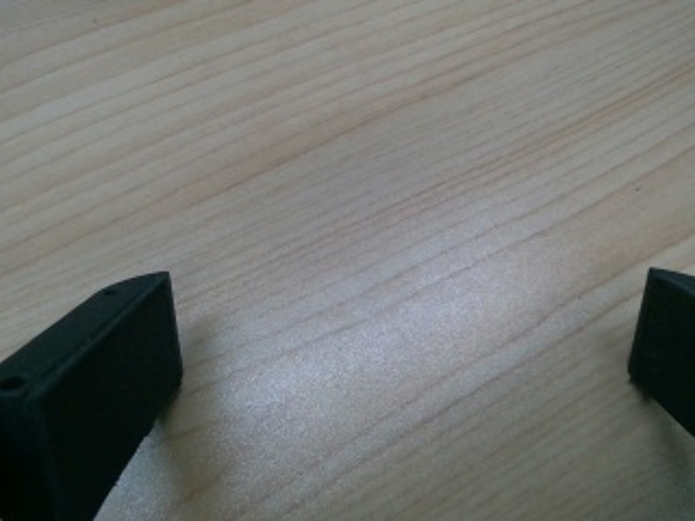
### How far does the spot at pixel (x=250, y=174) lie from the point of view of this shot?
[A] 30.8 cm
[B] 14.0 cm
B

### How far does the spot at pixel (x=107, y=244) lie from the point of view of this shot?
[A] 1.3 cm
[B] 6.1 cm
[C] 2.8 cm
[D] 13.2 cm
D

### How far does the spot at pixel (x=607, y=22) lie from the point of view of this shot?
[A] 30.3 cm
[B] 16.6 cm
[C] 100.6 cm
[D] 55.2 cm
B

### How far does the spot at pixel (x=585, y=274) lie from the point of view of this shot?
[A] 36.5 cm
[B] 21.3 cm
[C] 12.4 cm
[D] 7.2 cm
C

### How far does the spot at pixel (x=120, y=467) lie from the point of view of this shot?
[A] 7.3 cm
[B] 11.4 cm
A

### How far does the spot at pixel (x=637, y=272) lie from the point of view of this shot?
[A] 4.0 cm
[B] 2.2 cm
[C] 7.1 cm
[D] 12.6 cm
D

